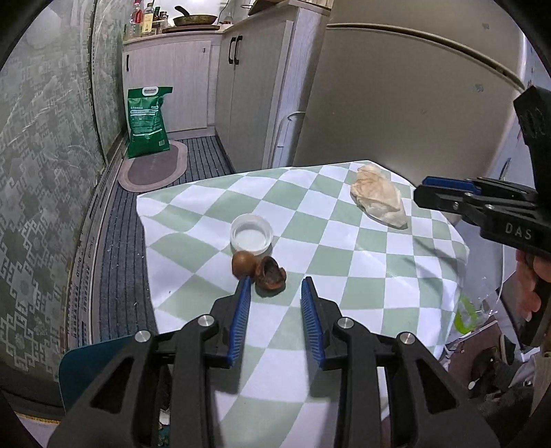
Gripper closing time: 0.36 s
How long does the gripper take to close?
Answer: 0.36 s
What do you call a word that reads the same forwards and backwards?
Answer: A palindrome
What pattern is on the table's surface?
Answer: The surface has a checked grid of thin lines on a pale background.
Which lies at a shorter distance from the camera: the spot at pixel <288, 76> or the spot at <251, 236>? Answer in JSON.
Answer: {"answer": "spot at <251, 236>"}
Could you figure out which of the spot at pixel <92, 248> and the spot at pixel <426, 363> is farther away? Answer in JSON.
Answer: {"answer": "spot at pixel <92, 248>"}
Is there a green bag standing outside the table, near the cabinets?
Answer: Yes, a green bag is standing near the cabinets.
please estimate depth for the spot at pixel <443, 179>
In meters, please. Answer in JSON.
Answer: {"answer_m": 0.142}
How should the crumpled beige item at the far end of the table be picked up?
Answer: Pinch a raised fold gently and lift it slowly, since it looks light and soft.
